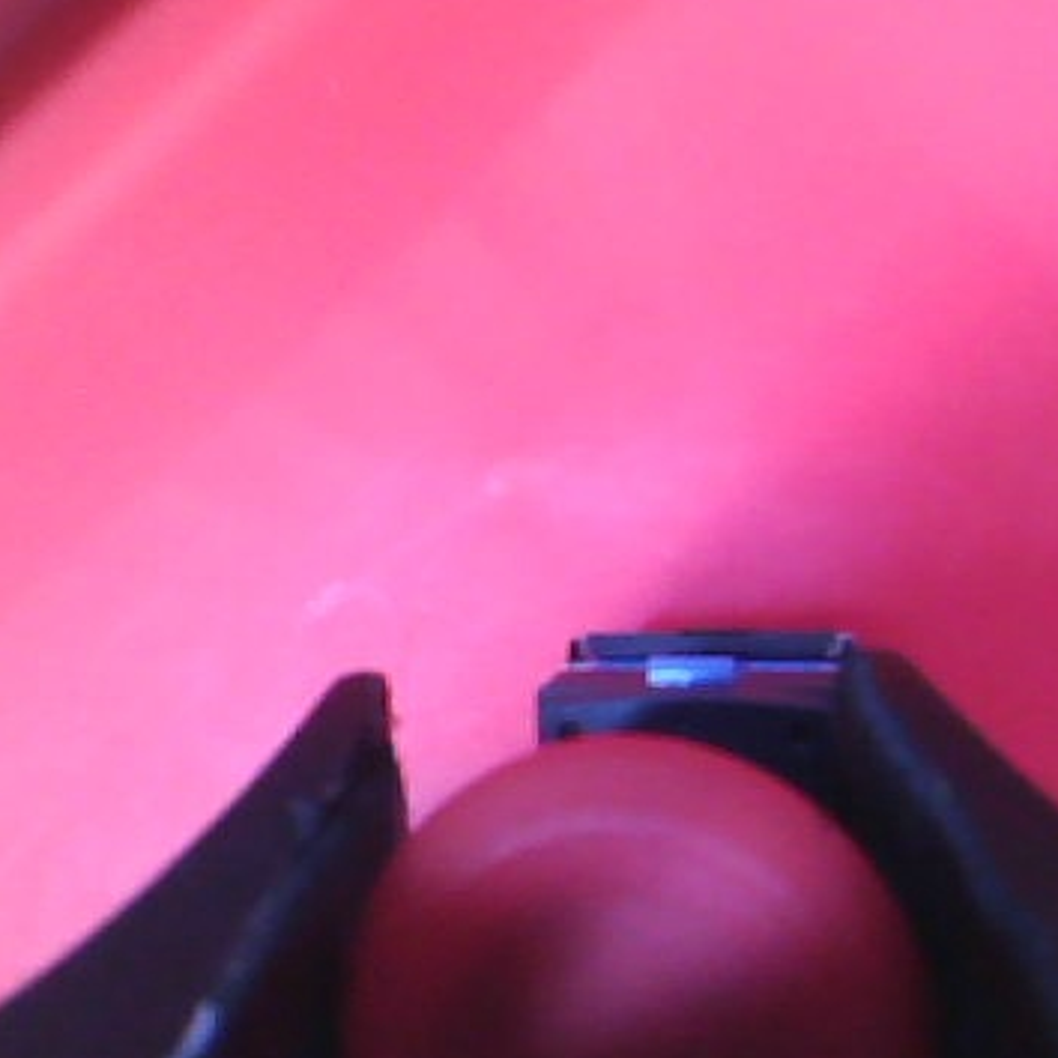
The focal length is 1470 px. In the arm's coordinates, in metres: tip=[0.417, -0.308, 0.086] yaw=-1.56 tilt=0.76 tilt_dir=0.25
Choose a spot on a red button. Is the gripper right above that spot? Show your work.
Red button: pixel (659, 936)
Going straight down, the gripper lands at: (641, 778)
Error right in the picture ≈ 0.007 m
Error up in the picture ≈ -0.012 m
Picture right, in the arm's axes = (cos(yaw), sin(yaw)) = (cos(-1.56), sin(-1.56)) = (0.011, -1.000)
Picture up, in the arm's axes = (-sin(yaw), cos(yaw)) = (1.000, 0.011)
Move = error right · picture right + error up · picture up = 0.007 · (0.011, -1.000) + (-0.012) · (1.000, 0.011) = (-0.012, -0.007) m
Target = tip + move = (0.417, -0.308) + (-0.012, -0.007) = (0.405, -0.315) m
Distance to move = √((-0.012)² + (-0.007)²) = 0.014 m
Lined up (within 0.02 m)? 0.014 < 0.02, so yes
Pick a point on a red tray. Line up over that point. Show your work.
Red tray: pixel (853, 141)
Going straight down, the gripper lands at: (641, 778)
Error right in the picture ≈ 0.019 m
Error up in the picture ≈ 0.083 m
Picture right, in the arm's axes = (cos(yaw), sin(yaw)) = (cos(-1.56), sin(-1.56)) = (0.011, -1.000)
Picture up, in the arm's axes = (-sin(yaw), cos(yaw)) = (1.000, 0.011)
Move = error right · picture right + error up · picture up = 0.019 · (0.011, -1.000) + 0.083 · (1.000, 0.011) = (0.083, -0.018) m
Target = tip + move = (0.417, -0.308) + (0.083, -0.018) = (0.500, -0.326) m
Distance to move = √(0.083² + (-0.018)²) = 0.085 m
Lined up to begin with (within 0.02 m)? 0.085 ≥ 0.02, so no
